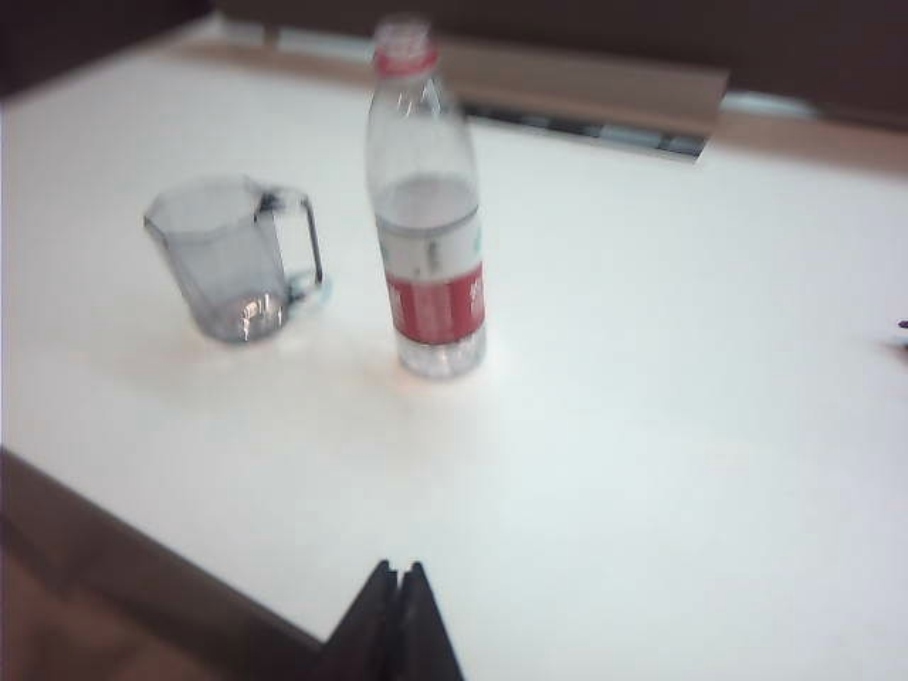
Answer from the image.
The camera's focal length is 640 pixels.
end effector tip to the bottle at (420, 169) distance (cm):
27.2
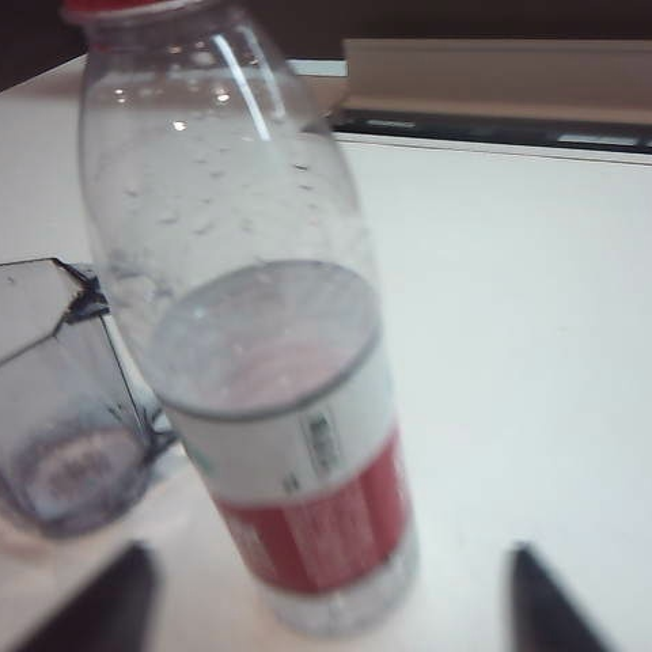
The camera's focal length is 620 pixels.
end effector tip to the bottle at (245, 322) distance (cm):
5.6
